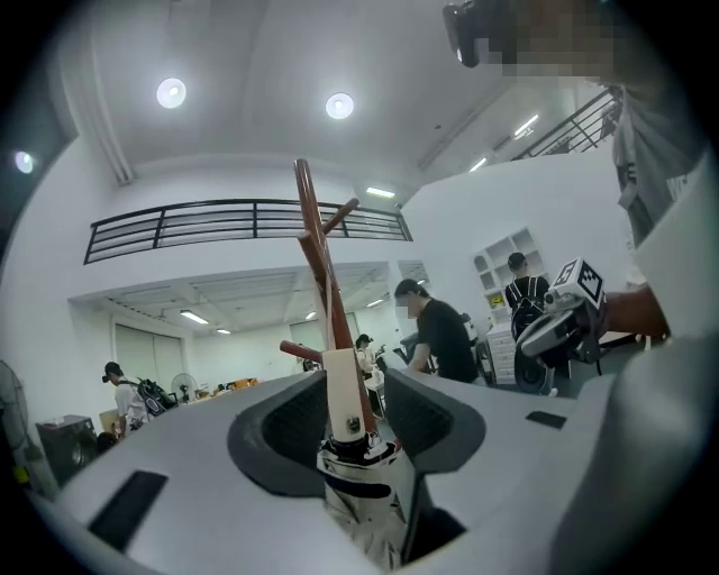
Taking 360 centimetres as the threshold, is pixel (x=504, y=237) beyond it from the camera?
no

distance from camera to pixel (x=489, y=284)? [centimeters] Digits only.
217

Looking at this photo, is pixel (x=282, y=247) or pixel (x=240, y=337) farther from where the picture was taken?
pixel (x=240, y=337)

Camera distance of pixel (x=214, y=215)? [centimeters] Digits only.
200

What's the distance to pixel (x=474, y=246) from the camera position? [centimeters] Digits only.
237

